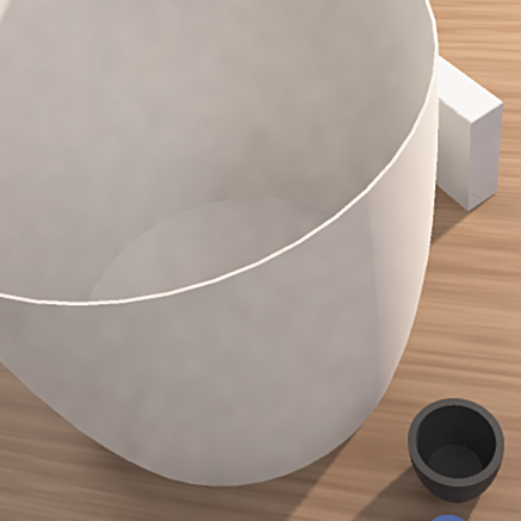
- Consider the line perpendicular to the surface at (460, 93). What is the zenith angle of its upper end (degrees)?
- 0 deg.
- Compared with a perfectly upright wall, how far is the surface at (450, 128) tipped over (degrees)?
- 0 deg.
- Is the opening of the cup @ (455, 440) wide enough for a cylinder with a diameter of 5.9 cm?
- No.
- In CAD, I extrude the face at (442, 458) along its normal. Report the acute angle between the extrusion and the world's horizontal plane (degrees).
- 90 deg.
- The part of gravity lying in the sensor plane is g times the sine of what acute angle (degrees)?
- 37 deg.
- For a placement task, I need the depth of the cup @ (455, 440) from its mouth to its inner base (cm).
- 3.6 cm.
